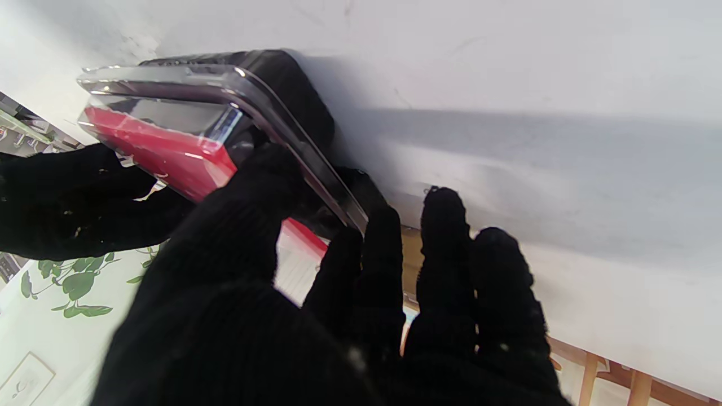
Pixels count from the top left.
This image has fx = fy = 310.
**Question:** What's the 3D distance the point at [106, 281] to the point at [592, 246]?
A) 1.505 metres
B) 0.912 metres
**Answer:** B

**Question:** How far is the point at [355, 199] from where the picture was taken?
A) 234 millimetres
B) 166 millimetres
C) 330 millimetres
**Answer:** B

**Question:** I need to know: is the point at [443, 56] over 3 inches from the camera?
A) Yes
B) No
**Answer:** A

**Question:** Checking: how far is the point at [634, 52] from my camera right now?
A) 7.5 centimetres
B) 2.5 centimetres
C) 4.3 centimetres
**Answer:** A

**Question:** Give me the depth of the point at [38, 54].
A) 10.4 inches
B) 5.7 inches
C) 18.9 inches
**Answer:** A

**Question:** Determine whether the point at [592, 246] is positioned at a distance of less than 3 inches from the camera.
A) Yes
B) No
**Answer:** B

